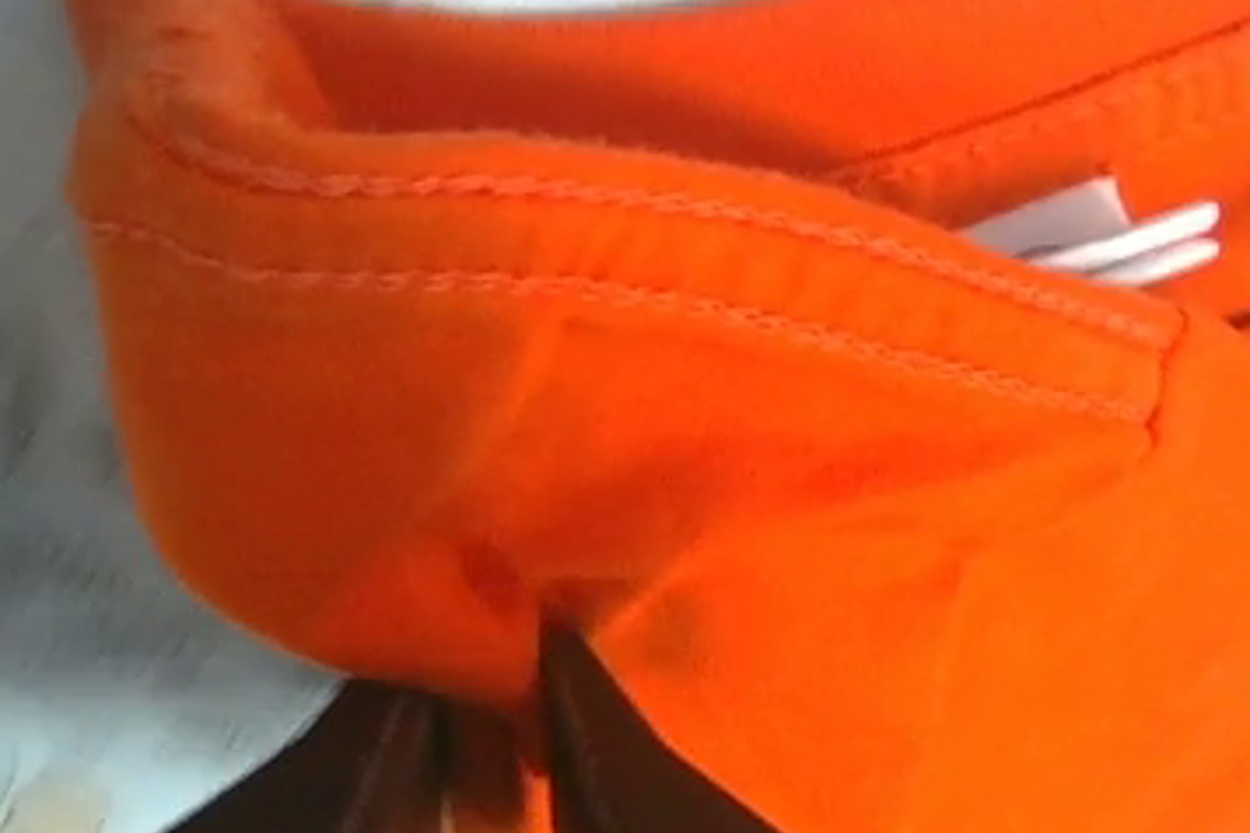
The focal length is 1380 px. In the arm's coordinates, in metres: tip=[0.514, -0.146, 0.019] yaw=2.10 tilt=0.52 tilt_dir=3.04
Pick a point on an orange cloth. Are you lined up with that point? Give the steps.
Orange cloth: at (1010, 572)
Going straight down, the gripper lands at: (485, 661)
Offset right in the picture ≈ 0.062 m
Offset up in the picture ≈ 0.004 m
Picture right, in the arm's axes = (cos(yaw), sin(yaw)) = (cos(2.10), sin(2.10)) = (-0.505, 0.863)
Picture up, in the arm's axes = (-sin(yaw), cos(yaw)) = (-0.863, -0.505)
Move = offset right × picture right + offset up × picture up = 0.062 × (-0.505, 0.863) + 0.004 × (-0.863, -0.505) = (-0.035, 0.051) m
Goal = tip + move = (0.514, -0.146) + (-0.035, 0.051) = (0.479, -0.095) m
Distance to move = √((-0.035)² + 0.051²) = 0.062 m
Lined up (within 0.02 m)? 0.062 ≥ 0.02, so no
